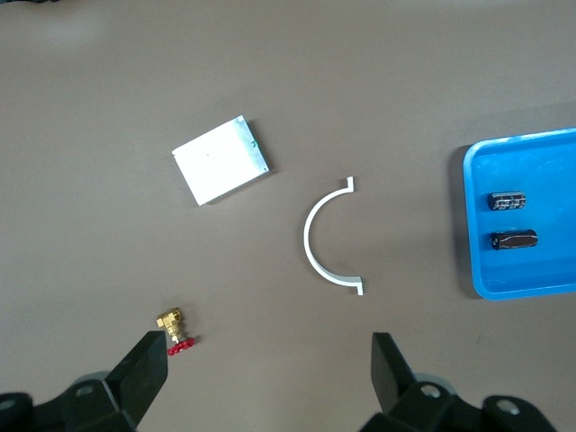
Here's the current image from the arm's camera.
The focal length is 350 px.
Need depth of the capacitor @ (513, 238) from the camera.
approximately 22.1 in
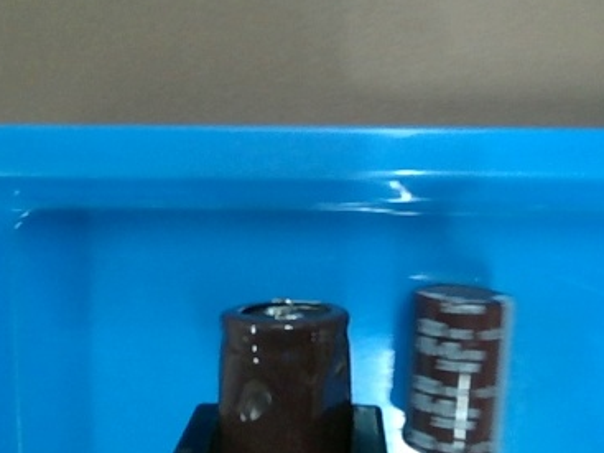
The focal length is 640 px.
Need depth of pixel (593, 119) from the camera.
approximately 7.7 in
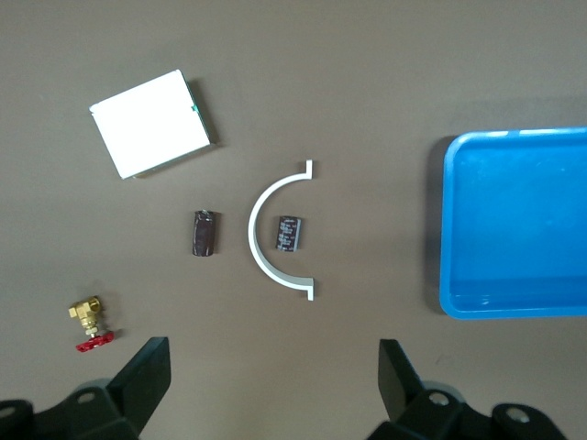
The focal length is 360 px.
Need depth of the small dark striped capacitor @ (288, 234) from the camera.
approximately 19.4 in
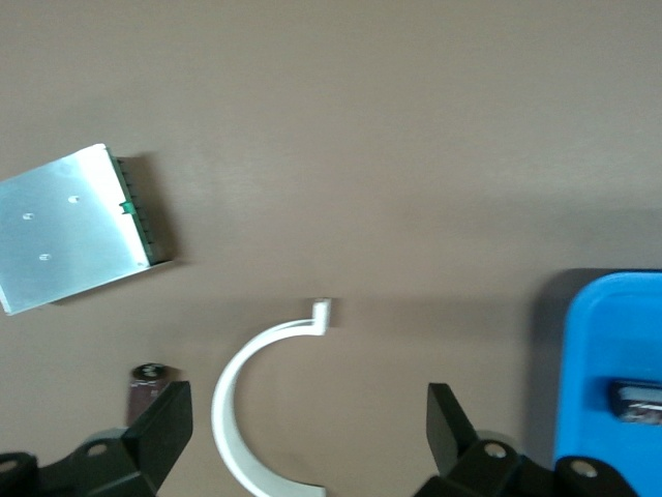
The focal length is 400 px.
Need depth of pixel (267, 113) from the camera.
approximately 12.3 in
